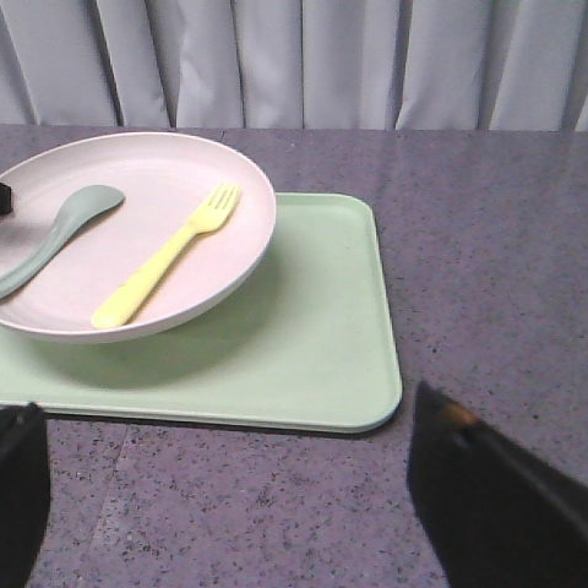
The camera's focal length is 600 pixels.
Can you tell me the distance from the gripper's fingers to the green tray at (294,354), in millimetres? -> Roughly 286mm.
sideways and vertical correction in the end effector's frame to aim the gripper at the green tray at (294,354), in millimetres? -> To center the green tray at (294,354) on the tool axis, the gripper moves 49mm to the right and 114mm down.
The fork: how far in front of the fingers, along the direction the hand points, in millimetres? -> Looks like 352mm.
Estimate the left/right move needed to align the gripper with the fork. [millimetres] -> 4mm to the left to line up with the fork.
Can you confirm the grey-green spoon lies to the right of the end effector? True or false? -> false
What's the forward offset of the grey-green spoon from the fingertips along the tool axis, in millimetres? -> Roughly 377mm.
